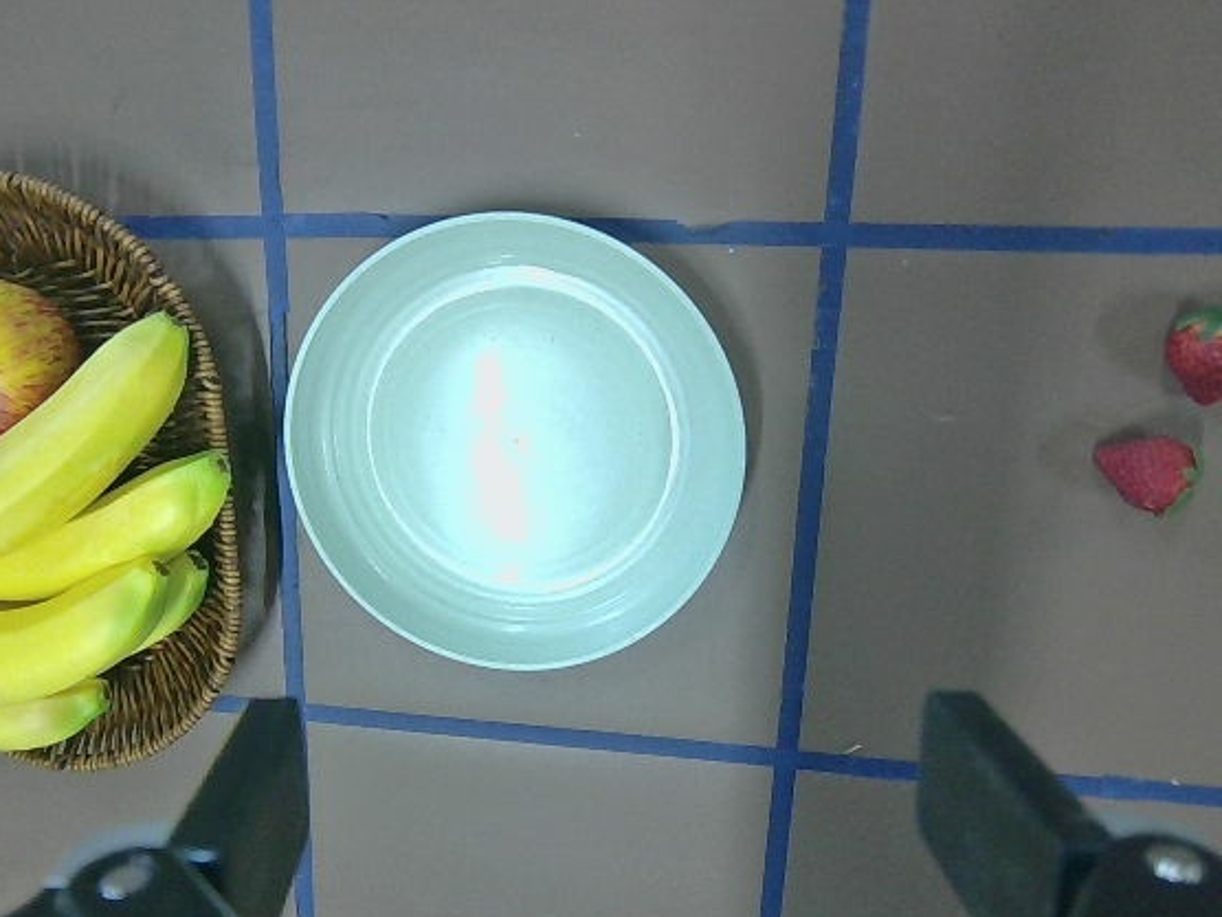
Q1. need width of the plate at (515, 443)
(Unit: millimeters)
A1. ~196 millimeters

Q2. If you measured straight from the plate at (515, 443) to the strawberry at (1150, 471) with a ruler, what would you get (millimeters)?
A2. ~252 millimeters

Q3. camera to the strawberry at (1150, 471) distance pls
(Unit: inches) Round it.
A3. ~15 inches

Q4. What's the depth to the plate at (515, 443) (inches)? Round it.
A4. ~18 inches

